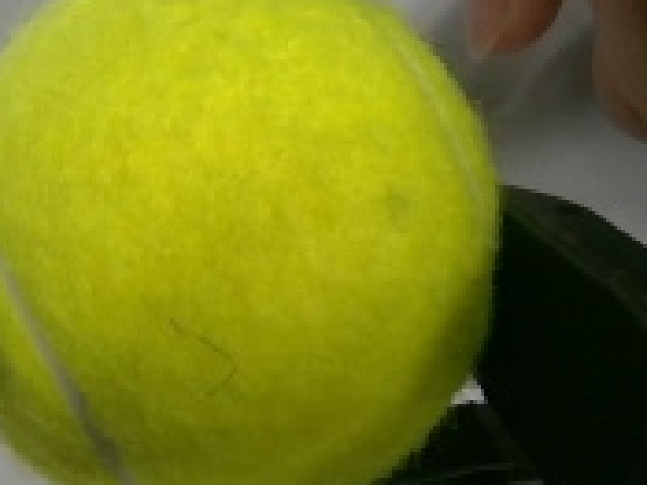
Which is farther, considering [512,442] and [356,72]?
[512,442]

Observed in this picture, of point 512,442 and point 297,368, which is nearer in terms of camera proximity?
point 297,368

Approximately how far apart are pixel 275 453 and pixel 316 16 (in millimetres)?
46

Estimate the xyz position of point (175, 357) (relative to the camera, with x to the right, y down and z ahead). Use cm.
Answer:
(-1.5, 1.1, 7.8)

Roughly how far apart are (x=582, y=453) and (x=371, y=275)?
0.093 ft

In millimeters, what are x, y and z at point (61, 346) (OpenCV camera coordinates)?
(-27, 11, 79)

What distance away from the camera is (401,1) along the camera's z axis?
19.3cm

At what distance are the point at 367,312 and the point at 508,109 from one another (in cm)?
13.6

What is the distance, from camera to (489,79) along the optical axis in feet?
0.667

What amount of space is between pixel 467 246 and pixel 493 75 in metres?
0.123

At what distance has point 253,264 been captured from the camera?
0.254 feet

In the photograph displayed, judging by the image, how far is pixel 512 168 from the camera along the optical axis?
20.9cm

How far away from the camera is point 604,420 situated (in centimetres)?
8.3

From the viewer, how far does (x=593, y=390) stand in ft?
0.281

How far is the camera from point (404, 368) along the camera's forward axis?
0.086 meters

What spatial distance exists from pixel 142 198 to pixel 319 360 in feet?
0.078

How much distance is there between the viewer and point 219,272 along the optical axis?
77mm

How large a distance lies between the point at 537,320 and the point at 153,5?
5.5cm

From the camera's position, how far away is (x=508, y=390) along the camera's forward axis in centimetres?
10.2

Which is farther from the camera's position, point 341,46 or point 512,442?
point 512,442

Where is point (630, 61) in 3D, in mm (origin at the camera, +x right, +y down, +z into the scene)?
(59, -35, 174)
